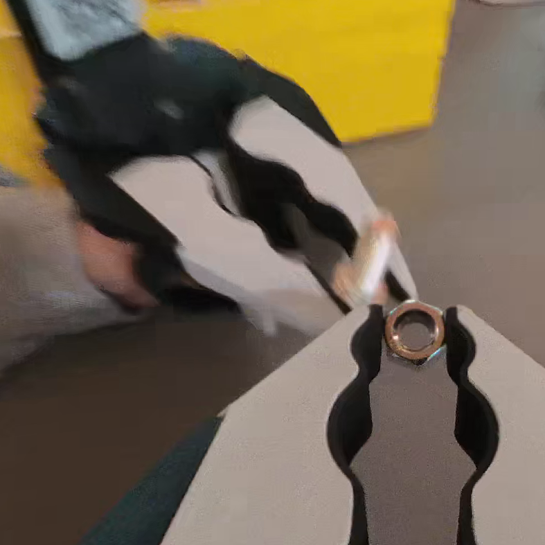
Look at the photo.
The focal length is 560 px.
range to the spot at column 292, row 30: 340 millimeters
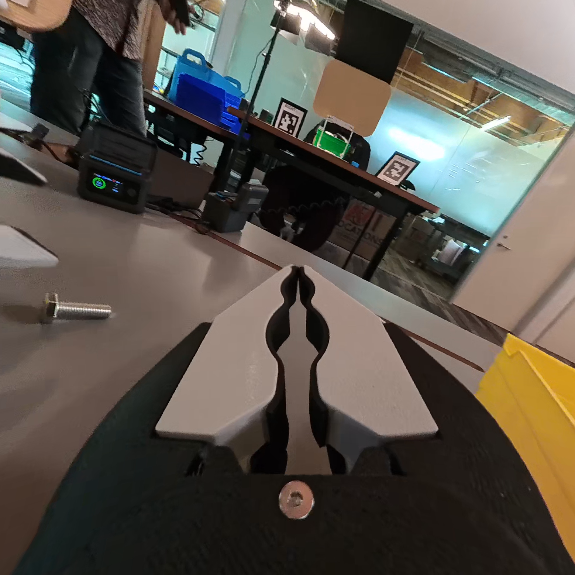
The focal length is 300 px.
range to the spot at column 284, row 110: 2405 millimeters
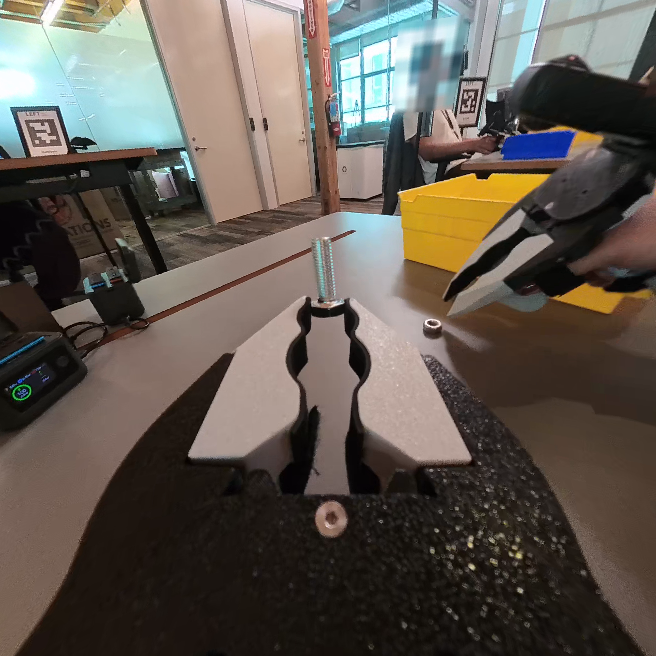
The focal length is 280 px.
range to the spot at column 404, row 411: 75 millimeters
